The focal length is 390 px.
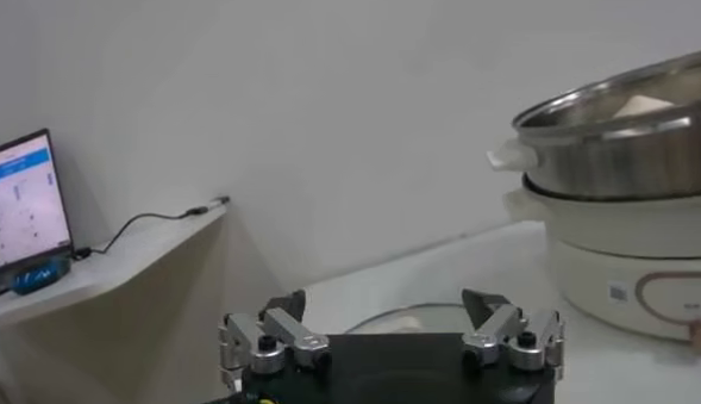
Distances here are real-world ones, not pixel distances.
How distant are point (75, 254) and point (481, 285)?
2.231 ft

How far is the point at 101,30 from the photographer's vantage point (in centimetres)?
71.8

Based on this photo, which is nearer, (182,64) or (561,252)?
(561,252)

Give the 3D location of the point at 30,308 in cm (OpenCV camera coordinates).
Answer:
(-37.9, 12.6, 47.2)

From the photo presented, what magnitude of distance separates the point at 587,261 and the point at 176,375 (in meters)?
0.877

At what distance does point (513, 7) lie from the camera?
62.7 centimetres

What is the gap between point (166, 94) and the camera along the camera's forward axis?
735mm

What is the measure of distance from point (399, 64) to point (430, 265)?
0.348 metres

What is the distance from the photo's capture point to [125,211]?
80.5cm

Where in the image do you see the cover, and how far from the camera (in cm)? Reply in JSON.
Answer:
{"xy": [396, 317], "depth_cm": 54.8}

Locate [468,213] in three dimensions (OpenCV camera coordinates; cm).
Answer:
(22.2, 2.2, 72.7)

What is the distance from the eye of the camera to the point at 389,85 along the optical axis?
0.682 meters

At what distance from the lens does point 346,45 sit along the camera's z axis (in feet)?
2.212

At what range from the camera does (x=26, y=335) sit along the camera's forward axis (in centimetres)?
90.6

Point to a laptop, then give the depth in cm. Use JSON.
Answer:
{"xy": [25, 202], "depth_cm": 77.0}

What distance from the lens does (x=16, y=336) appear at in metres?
0.911

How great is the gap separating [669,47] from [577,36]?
0.488 feet

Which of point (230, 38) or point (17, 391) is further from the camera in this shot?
point (17, 391)

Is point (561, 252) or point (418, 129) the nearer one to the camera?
point (561, 252)
